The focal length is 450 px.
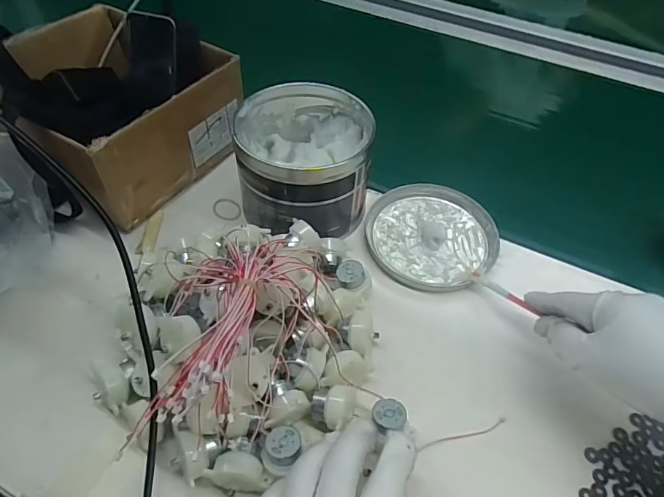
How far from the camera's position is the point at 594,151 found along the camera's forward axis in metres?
1.435

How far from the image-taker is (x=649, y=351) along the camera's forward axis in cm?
27.8

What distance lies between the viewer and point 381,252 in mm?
444

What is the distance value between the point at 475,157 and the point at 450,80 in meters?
0.294

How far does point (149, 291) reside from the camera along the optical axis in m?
0.351

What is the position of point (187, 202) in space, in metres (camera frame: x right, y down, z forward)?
(-0.151, -0.048, 0.473)

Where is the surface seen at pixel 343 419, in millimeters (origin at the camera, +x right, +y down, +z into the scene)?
(8, 120, 317)

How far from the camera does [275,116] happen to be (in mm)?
464

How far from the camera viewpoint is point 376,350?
0.379 m

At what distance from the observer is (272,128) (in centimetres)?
47.3

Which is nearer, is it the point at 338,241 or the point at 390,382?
the point at 390,382

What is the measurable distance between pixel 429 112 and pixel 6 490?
166.0cm

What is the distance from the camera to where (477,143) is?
167.5 centimetres

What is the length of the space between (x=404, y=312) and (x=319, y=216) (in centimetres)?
12.0

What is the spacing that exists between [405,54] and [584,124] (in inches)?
25.86

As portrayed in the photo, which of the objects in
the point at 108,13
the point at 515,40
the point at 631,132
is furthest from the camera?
the point at 631,132

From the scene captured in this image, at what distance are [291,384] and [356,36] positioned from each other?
5.064ft

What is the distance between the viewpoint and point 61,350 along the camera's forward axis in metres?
0.372

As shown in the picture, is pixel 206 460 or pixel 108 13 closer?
pixel 206 460

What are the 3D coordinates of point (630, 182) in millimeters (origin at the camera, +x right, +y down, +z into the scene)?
(908, -201, 1375)

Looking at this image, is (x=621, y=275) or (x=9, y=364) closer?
(x=9, y=364)

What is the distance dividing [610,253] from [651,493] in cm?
132.9

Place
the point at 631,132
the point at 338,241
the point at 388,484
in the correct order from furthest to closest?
the point at 631,132
the point at 338,241
the point at 388,484
